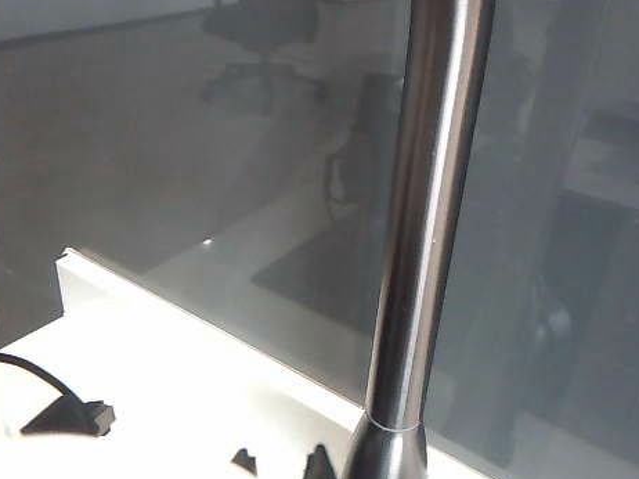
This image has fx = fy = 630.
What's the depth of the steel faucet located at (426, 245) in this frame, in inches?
Approximately 8.3 in.
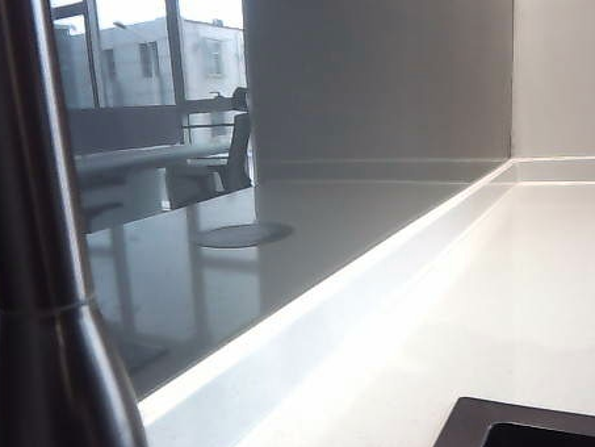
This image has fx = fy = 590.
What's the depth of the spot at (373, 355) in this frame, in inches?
Approximately 18.0 in.
